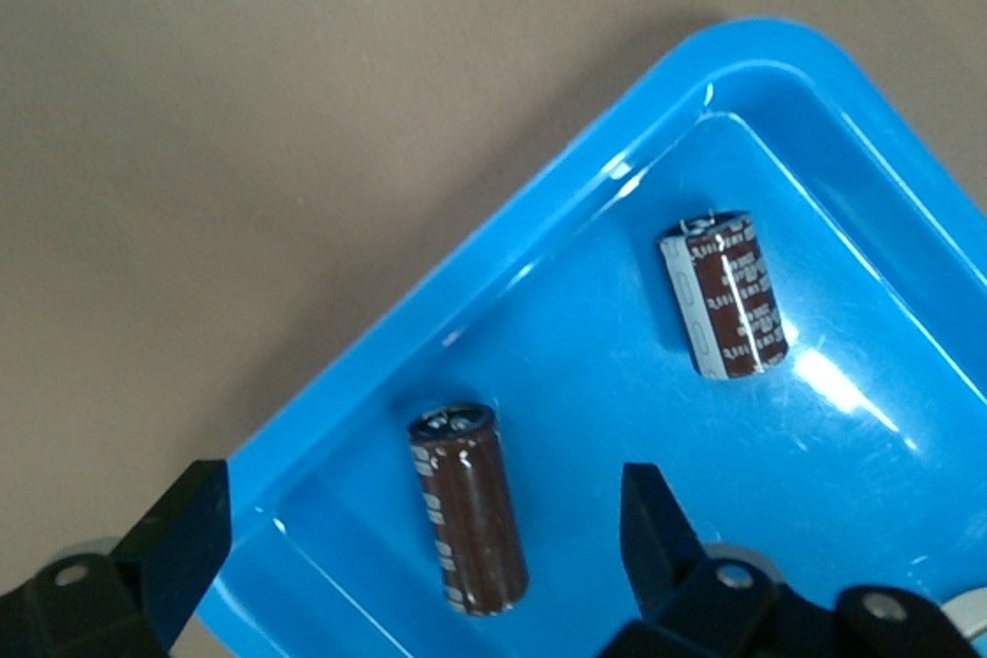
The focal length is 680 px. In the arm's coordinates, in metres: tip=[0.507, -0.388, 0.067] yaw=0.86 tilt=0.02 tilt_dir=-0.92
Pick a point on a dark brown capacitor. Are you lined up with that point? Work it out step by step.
Dark brown capacitor: pixel (456, 451)
Spot straight below the gripper: (437, 415)
Offset right in the image ≈ 0.007 m
Offset up in the image ≈ -0.008 m
Image right, in the arm's axes = (cos(yaw), sin(yaw)) = (cos(0.86), sin(0.86)) = (0.652, 0.758)
Image up, in the arm's axes = (-sin(yaw), cos(yaw)) = (-0.758, 0.652)
Move = offset right × image right + offset up × image up = 0.007 × (0.652, 0.758) + (-0.008) × (-0.758, 0.652) = (0.011, 0.000) m
Target = tip + move = (0.507, -0.388) + (0.011, 0.000) = (0.518, -0.388) m
Length of the move = √(0.011² + 0.000²) = 0.011 m
Lined up (within 0.02 m)? 0.011 < 0.02, so yes
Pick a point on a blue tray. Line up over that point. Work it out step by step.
Blue tray: pixel (862, 463)
Spot straight below the gripper: (437, 415)
Offset right in the image ≈ 0.147 m
Offset up in the image ≈ -0.027 m
Image right, in the arm's axes = (cos(yaw), sin(yaw)) = (cos(0.86), sin(0.86)) = (0.652, 0.758)
Image up, in the arm's axes = (-sin(yaw), cos(yaw)) = (-0.758, 0.652)
Move = offset right × image right + offset up × image up = 0.147 × (0.652, 0.758) + (-0.027) × (-0.758, 0.652) = (0.116, 0.094) m
Target = tip + move = (0.507, -0.388) + (0.116, 0.094) = (0.623, -0.294) m
Length of the move = √(0.116² + 0.094²) = 0.149 m
Lined up before moving (within 0.02 m)? 0.149 ≥ 0.02, so no
